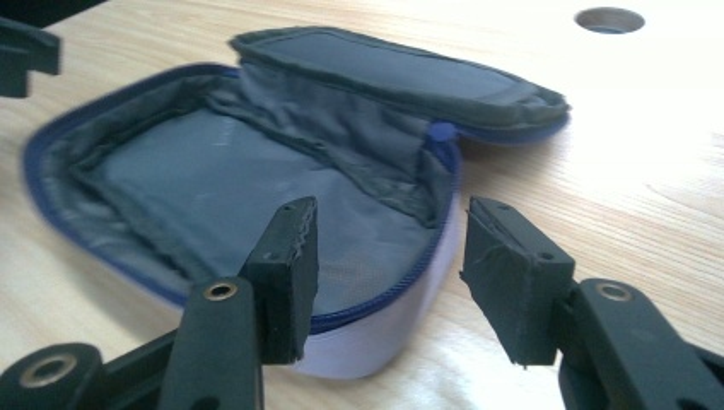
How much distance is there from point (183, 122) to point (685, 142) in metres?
0.297

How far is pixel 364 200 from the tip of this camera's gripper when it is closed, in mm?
74

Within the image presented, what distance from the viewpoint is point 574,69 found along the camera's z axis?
0.255 metres

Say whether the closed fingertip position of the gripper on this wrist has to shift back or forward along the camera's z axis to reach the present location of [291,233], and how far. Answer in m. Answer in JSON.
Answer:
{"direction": "back", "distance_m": 0.031}

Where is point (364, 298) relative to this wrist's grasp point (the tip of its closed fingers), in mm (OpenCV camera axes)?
(-8, 30, 35)

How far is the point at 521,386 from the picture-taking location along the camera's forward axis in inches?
5.16

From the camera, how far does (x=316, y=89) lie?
217mm

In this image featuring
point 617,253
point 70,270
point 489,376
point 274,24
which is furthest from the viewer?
point 274,24

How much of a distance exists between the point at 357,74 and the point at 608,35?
0.216 meters

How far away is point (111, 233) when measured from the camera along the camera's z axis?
17.6 centimetres

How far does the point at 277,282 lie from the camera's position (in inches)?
2.80

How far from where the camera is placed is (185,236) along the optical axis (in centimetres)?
18.0

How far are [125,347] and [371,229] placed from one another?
11.6cm

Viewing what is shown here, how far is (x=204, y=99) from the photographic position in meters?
0.255

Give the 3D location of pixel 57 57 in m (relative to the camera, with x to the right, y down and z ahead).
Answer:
(-0.186, -0.090, 0.225)

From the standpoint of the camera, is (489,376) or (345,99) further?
(345,99)

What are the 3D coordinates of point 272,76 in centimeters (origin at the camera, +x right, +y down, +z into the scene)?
(-5.7, -8.3, 23.8)

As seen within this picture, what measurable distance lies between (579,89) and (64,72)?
0.433m

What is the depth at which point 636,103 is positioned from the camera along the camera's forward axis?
225 millimetres

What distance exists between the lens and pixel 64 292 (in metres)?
0.178

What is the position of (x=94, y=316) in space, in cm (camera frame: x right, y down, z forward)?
(-12.1, 5.1, 16.7)

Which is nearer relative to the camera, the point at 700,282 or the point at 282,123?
the point at 700,282

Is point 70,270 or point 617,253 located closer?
point 617,253

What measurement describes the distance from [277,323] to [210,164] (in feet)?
0.546

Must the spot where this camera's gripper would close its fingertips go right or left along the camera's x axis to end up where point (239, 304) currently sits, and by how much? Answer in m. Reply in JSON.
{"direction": "left", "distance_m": 0.030}

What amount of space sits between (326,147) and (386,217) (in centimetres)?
6.1

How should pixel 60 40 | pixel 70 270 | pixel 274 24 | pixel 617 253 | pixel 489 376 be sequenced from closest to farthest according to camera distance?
pixel 489 376 → pixel 617 253 → pixel 70 270 → pixel 60 40 → pixel 274 24
